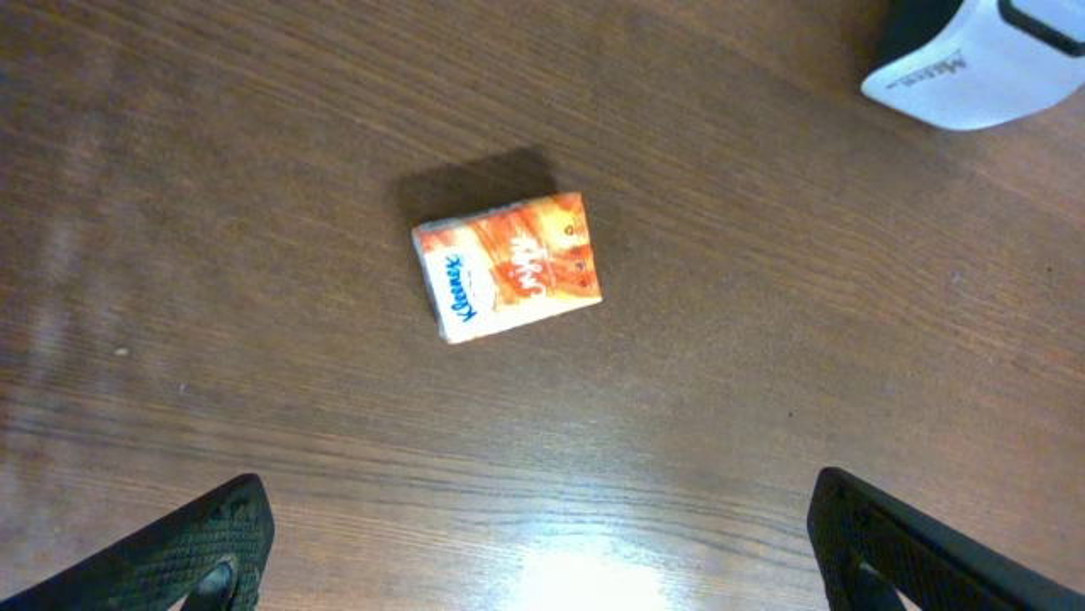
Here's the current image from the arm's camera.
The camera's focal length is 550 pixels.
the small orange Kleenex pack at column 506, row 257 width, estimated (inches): 2.1
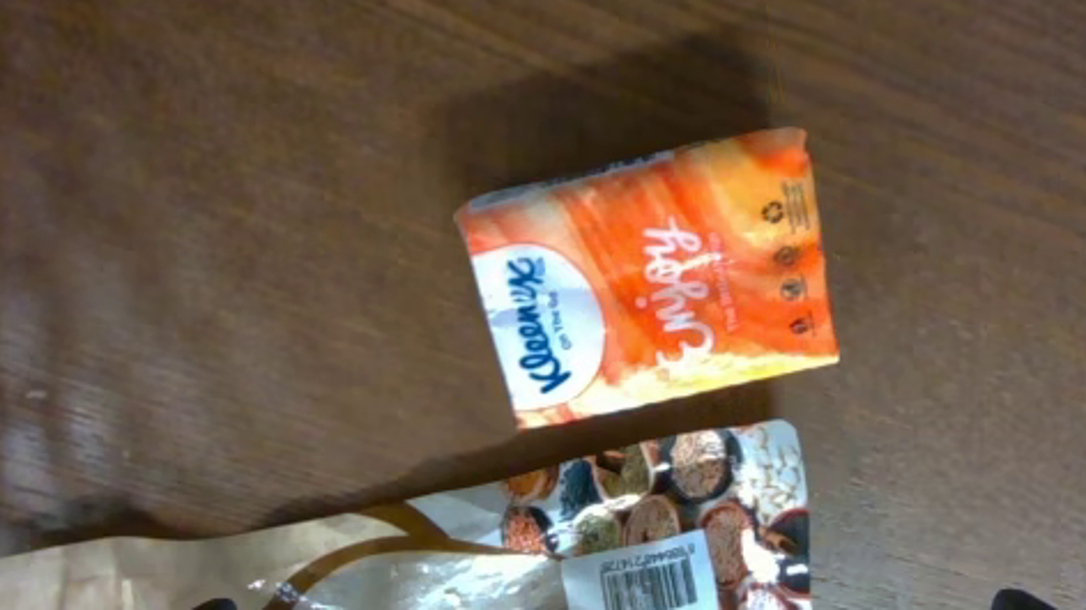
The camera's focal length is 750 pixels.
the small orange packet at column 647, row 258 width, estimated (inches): 2.0
